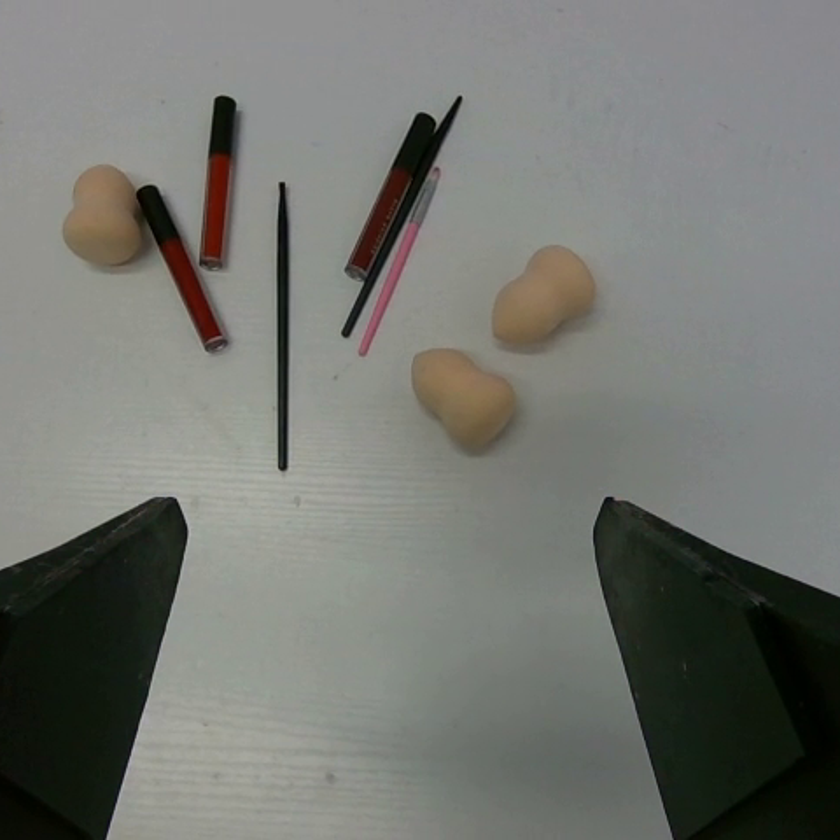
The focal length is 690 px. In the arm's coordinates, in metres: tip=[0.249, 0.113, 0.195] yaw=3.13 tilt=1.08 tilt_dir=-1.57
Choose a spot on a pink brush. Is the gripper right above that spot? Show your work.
Pink brush: at (431, 182)
Going straight down, the gripper lands at: (402, 550)
Gap right in the picture ≈ 0.018 m
Gap up in the picture ≈ 0.202 m
Picture right, in the arm's axes = (cos(yaw), sin(yaw)) = (cos(3.13), sin(3.13)) = (-1.000, 0.012)
Picture up, in the arm's axes = (-sin(yaw), cos(yaw)) = (-0.012, -1.000)
Move = gap right * picture right + gap up * picture up = 0.018 * (-1.000, 0.012) + 0.202 * (-0.012, -1.000) = (-0.020, -0.202) m
Goal = tip + move = (0.249, 0.113) + (-0.020, -0.202) = (0.229, -0.089) m
Distance to move = sqrt((-0.020)^2 + (-0.202)^2) = 0.203 m
Lined up (within 0.02 m)? 0.203 >= 0.02, so no
